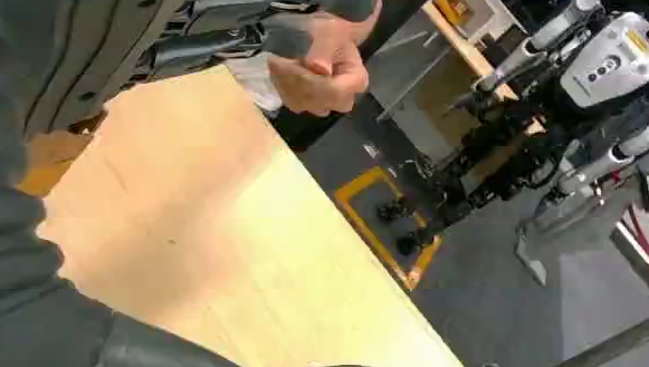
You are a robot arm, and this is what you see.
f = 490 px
**How far away does the spot at (108, 245) sit from the point where this was shot?**
It's roughly 39.0 cm from the lens.

**How far does the camera sit from the spot at (154, 249)?**
41.8 cm, roughly.

**Depth estimate for the spot at (78, 233), please.**
The depth is 37.7 cm.

**Camera distance of the spot at (132, 285)?**
Approximately 38.7 cm.

**Is the spot at (359, 357) less than 30 cm out from the lens?**
No.

**Need depth of the spot at (185, 267) from the camera.**
43.3 cm from the camera.

**Distance between the spot at (185, 267) and the spot at (132, 285) please**
roughly 5.4 cm

